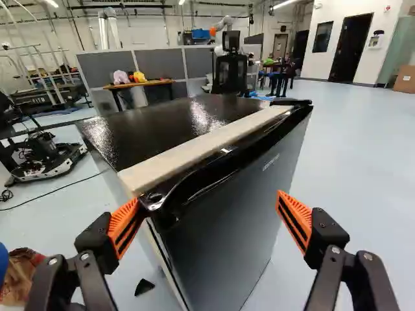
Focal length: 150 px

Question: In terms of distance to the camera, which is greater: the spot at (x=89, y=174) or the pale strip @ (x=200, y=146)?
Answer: the spot at (x=89, y=174)

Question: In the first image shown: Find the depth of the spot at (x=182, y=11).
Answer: 5.04 m

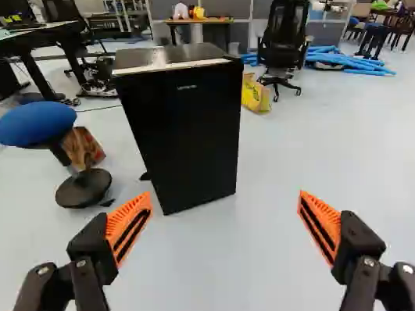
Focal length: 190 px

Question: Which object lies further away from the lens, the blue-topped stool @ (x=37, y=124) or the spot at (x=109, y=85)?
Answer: the spot at (x=109, y=85)

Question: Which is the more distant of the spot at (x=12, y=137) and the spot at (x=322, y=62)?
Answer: the spot at (x=322, y=62)

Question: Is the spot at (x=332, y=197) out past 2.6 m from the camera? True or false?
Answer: false

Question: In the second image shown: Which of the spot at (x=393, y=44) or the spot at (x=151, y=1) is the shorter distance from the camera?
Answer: the spot at (x=151, y=1)

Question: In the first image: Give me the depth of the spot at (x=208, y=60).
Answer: 2.89 m

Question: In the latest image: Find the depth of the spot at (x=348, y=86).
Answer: 2.35 m

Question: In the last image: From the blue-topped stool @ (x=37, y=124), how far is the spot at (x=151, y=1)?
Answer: 2.99 m

